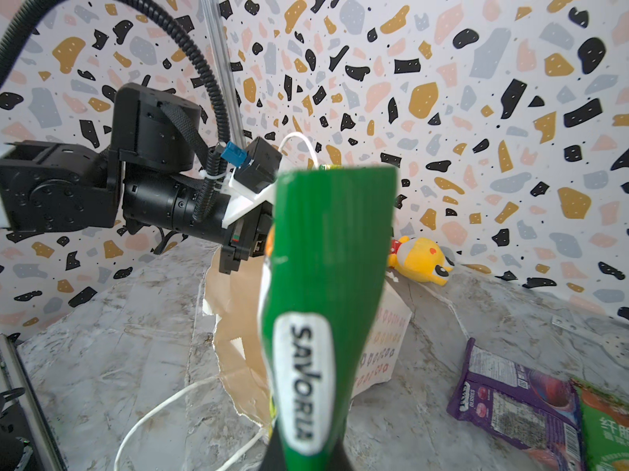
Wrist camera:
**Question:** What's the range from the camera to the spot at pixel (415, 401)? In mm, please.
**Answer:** 422 mm

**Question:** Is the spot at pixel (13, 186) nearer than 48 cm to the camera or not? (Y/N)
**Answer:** Y

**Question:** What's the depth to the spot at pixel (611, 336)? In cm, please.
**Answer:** 48.7 cm

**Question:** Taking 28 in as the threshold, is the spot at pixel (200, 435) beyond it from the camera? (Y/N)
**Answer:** N

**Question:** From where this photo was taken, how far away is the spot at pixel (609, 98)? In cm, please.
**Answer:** 40.9 cm

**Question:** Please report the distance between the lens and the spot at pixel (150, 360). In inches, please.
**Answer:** 19.3 in

